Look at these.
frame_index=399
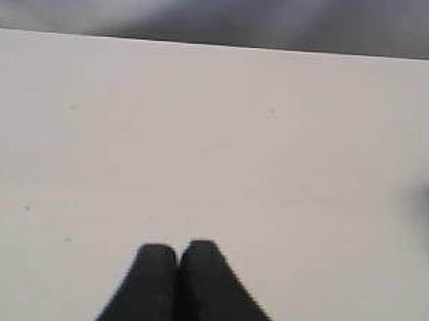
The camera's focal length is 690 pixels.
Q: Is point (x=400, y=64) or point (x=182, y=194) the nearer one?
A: point (x=182, y=194)
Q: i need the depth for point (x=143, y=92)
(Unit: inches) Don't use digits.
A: twenty-four inches
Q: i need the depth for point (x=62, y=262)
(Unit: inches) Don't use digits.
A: sixteen inches
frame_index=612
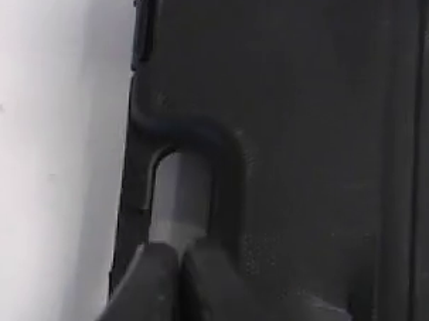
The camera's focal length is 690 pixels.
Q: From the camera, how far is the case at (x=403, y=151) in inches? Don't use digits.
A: eleven inches
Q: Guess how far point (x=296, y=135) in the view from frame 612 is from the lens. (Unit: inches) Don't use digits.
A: eleven inches
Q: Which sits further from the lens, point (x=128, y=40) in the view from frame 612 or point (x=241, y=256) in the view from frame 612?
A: point (x=128, y=40) in the view from frame 612
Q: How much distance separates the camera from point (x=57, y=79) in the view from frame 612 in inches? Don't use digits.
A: thirteen inches
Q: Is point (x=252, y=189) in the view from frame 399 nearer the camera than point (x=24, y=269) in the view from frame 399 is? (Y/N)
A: N
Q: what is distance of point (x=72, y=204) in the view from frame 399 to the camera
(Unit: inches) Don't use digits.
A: eighteen inches
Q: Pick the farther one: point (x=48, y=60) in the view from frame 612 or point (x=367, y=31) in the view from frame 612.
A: point (x=48, y=60) in the view from frame 612
